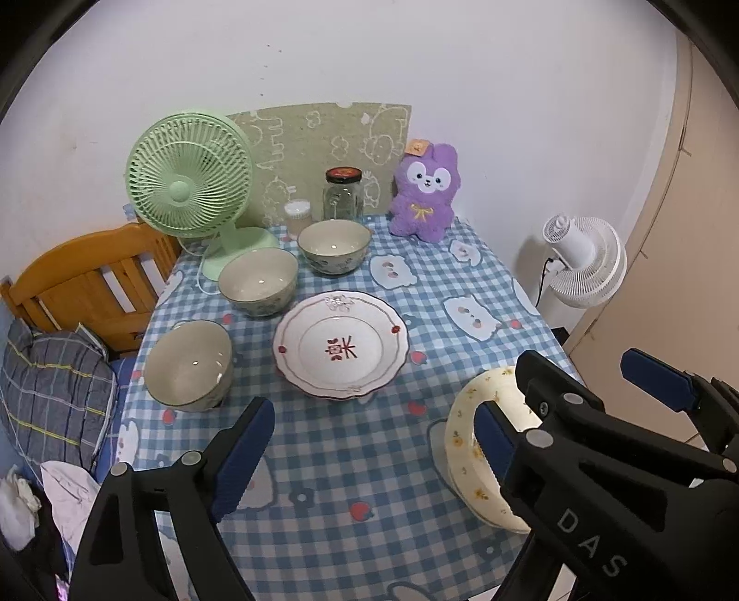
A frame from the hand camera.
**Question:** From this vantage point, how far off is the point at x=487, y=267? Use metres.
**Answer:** The point at x=487, y=267 sits about 0.538 m away.

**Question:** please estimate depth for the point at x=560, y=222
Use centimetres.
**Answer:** 60.3 cm.

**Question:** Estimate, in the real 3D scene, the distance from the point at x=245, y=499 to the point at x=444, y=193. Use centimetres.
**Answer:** About 61.5 cm.

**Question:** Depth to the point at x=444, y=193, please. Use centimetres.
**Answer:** It's about 53.2 cm away.

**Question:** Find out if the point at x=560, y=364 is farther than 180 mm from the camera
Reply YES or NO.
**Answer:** YES

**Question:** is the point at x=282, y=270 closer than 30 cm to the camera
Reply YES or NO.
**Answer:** NO

